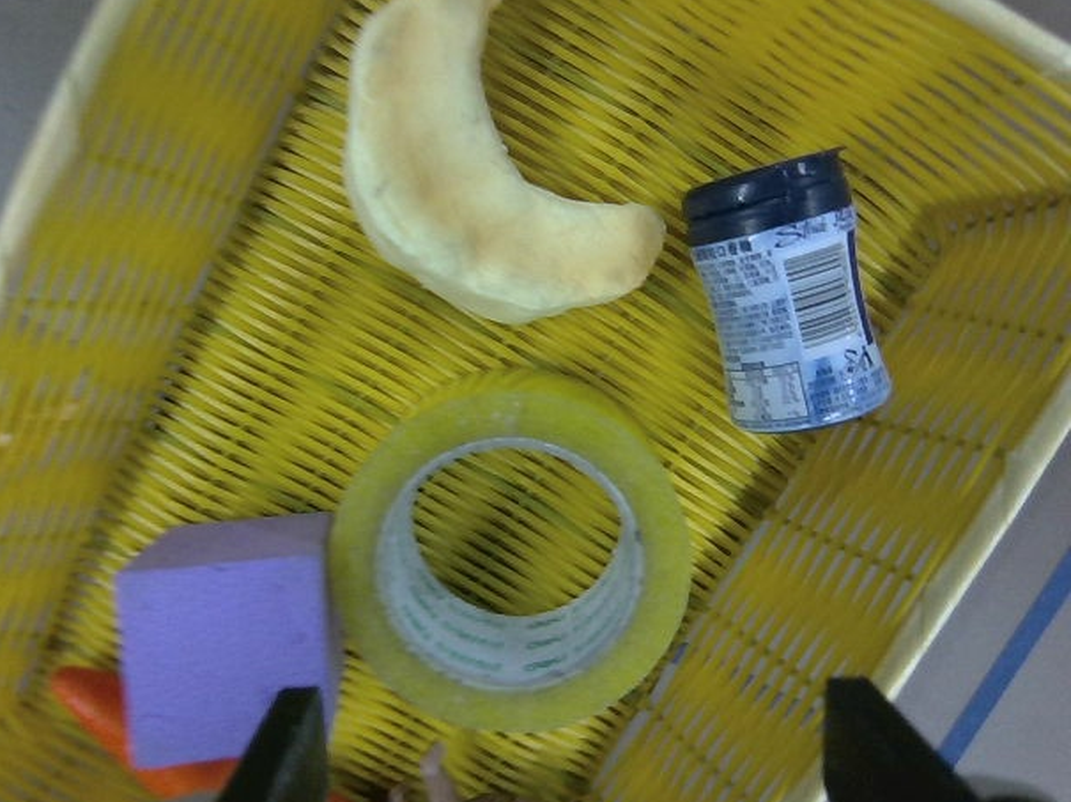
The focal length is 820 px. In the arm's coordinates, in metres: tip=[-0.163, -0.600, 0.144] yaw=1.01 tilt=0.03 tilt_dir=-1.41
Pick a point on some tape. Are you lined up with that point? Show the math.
Tape: pixel (478, 668)
Spot straight below the gripper: (552, 519)
Error right in the image ≈ -0.024 m
Error up in the image ≈ -0.037 m
Image right, in the arm's axes = (cos(yaw), sin(yaw)) = (cos(1.01), sin(1.01)) = (0.532, 0.847)
Image up, in the arm's axes = (-sin(yaw), cos(yaw)) = (-0.847, 0.532)
Move = error right × image right + error up × image up = -0.024 × (0.532, 0.847) + (-0.037) × (-0.847, 0.532) = (0.019, -0.040) m
Goal = tip + move = (-0.163, -0.600) + (0.019, -0.040) = (-0.144, -0.640) m
Distance to move = √(0.019² + (-0.040)²) = 0.044 m
Lined up (within 0.02 m)? 0.044 ≥ 0.02, so no
